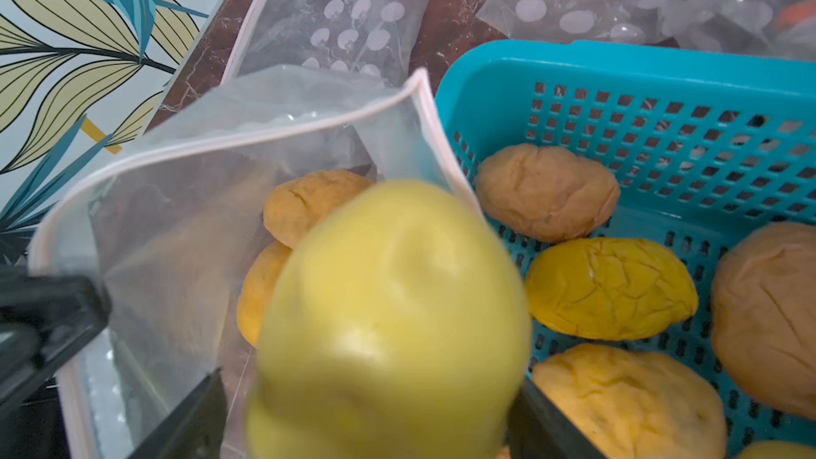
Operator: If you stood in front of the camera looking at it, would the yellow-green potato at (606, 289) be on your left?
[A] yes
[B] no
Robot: [A] yes
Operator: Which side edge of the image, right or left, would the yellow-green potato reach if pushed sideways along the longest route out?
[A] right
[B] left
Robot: [B] left
